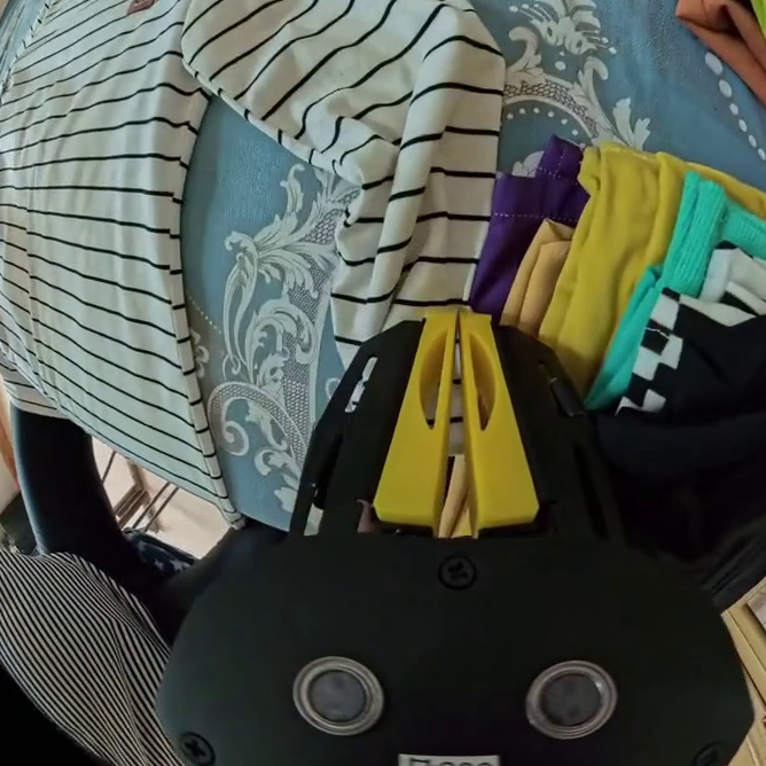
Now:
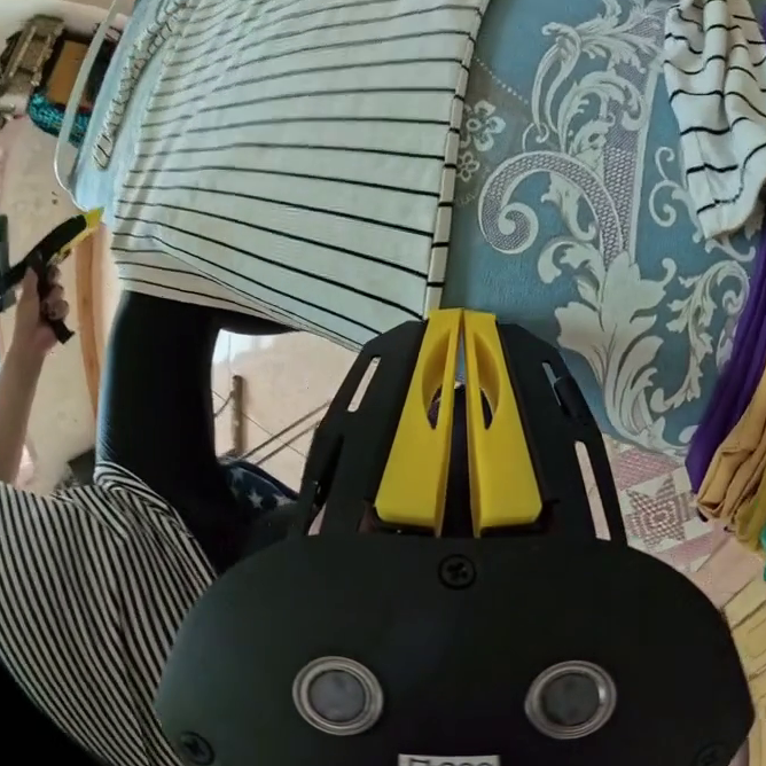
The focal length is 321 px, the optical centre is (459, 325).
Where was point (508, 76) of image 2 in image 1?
[207, 294]
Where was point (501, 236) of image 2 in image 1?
[227, 443]
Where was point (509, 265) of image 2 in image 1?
[240, 462]
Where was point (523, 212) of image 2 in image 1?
[236, 428]
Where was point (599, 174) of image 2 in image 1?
[281, 404]
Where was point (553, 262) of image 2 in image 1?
[264, 462]
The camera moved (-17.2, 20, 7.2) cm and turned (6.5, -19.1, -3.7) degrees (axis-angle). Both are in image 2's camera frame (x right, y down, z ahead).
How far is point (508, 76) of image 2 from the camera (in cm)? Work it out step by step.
Match in image 1: (207, 294)
Lens distortion: too large to triangulate
Depth by eye ~ 21.4 cm
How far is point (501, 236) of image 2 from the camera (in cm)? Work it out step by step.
Match in image 1: (227, 443)
Lens distortion: too large to triangulate
Depth by eye ~ 23.1 cm
